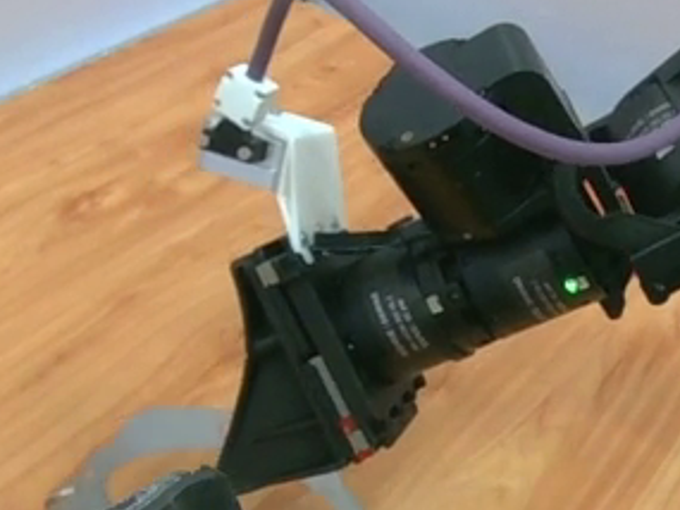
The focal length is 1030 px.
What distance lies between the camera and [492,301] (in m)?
0.403

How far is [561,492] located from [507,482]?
0.106 ft

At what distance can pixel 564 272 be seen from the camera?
15.50 inches

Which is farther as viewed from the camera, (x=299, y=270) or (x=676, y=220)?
(x=299, y=270)

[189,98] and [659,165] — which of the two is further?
[189,98]

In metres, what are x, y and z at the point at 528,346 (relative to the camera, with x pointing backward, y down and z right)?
(-0.672, 0.061, 0.125)

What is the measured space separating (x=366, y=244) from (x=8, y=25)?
0.554 m

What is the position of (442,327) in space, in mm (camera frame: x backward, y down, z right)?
(-417, 30, 42)

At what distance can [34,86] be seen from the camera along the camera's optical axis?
91.4cm

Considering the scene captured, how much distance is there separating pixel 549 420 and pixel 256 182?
0.895 feet

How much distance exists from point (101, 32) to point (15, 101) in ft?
0.390

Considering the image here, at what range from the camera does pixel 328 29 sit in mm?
1014

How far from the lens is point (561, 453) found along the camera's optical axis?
1.966 feet

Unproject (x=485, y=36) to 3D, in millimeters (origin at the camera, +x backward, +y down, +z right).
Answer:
(-367, -76, 52)

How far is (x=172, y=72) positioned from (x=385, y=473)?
47.7cm

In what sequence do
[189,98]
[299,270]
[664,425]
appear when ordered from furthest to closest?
[189,98], [664,425], [299,270]

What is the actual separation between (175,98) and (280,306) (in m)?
0.516

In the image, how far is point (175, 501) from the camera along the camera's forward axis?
13.5 centimetres

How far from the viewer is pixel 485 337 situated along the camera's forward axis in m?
0.419

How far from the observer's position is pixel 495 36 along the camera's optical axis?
36.5cm

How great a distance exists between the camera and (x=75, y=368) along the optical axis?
2.149 feet

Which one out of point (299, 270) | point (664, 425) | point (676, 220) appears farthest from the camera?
point (664, 425)

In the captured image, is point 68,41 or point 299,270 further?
point 68,41
